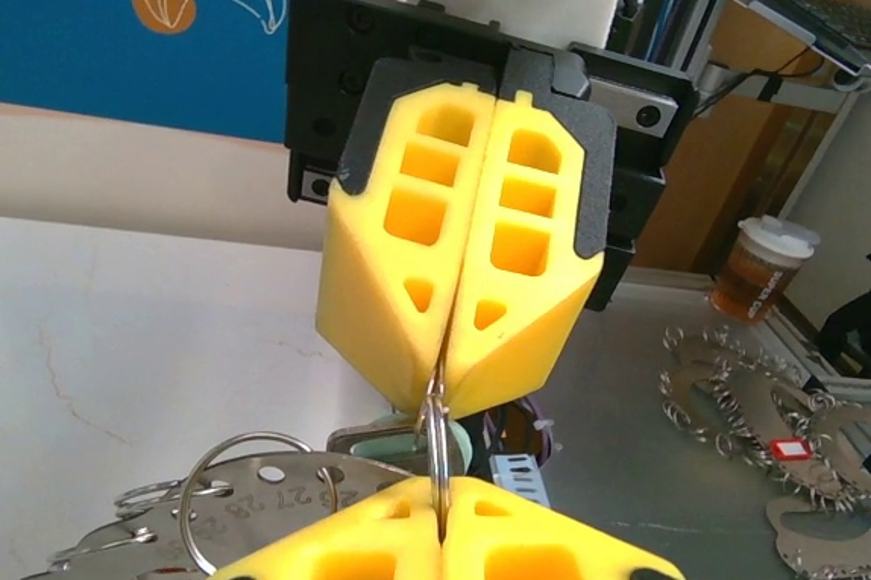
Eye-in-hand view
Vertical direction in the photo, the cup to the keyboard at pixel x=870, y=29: up.
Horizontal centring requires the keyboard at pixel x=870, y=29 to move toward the left.
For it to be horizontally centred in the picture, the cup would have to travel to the left.
